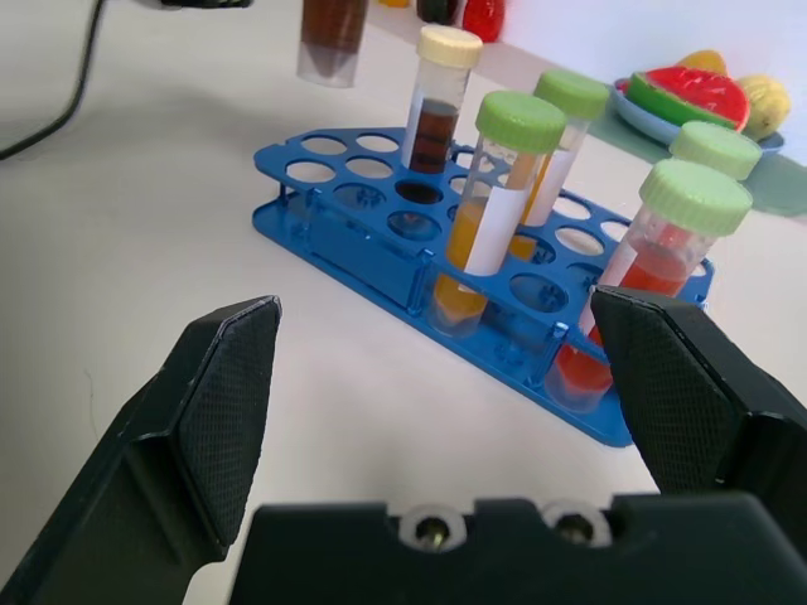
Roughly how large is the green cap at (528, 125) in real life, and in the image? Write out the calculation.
True size ~ 3.3 cm
Endpoints: (480, 107), (560, 137)
Apparent size = sqrt((560 - 480)**2 + (137 - 107)**2) = 85 px
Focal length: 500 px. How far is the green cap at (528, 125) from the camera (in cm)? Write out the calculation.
Depth = focal length * true size / apparent size = 500 * 3.3 / 85 = 19.4 cm
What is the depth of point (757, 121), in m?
0.534
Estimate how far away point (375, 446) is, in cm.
20.6
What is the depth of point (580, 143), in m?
0.249
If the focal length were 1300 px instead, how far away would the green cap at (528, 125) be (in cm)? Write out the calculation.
Depth = focal length * true size / apparent size = 1300 * 3.3 / 85 = 50.5 cm
